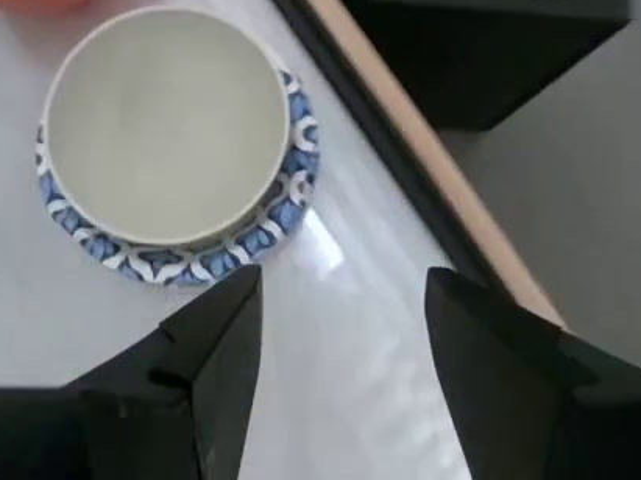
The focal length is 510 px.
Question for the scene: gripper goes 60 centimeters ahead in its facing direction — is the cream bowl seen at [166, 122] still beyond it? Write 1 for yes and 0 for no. 0
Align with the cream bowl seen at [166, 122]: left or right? Confirmed: left.
